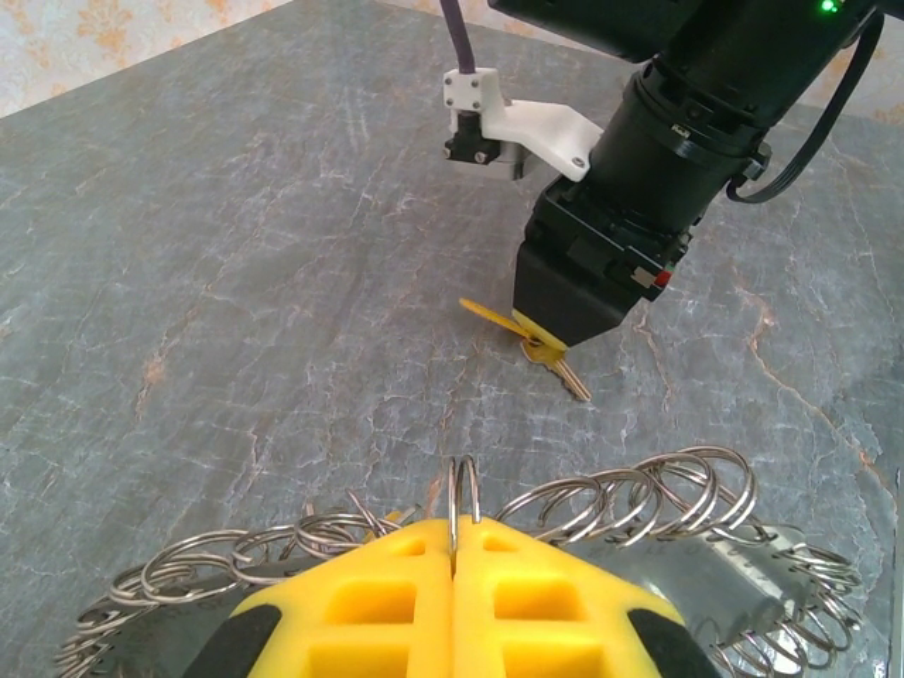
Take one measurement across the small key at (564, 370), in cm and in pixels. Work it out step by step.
Real span ~ 4.5 cm
Edges: (526, 339), (589, 391)
Span in the image = sqrt((589 - 526)**2 + (391 - 339)**2) = 82 px
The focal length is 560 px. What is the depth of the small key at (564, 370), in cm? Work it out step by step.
Distance = focal length * real span / span in the image = 560 * 4.5 / 82 = 30.7 cm
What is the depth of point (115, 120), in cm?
48.8
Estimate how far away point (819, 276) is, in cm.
37.0
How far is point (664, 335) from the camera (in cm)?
32.9
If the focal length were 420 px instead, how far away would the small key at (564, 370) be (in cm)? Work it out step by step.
Distance = focal length * real span / span in the image = 420 * 4.5 / 82 = 23.0 cm
